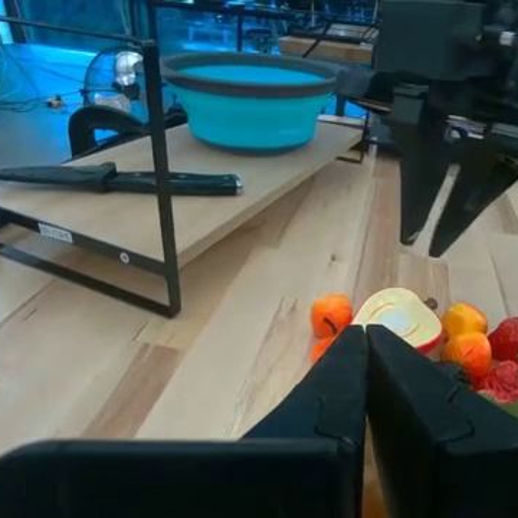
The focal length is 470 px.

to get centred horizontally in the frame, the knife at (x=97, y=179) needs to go right.
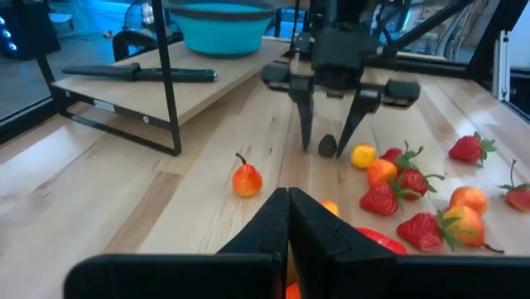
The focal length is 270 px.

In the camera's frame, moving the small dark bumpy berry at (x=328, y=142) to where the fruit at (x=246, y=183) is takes 3.8 in left, 1.7 in down and 2.7 in back.
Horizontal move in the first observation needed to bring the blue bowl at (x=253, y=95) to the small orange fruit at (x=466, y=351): right.
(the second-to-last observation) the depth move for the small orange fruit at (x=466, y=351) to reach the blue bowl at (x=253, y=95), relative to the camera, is farther
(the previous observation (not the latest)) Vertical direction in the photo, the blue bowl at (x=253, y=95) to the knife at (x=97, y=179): down.
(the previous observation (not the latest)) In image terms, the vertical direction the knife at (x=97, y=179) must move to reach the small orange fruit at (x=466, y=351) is down.
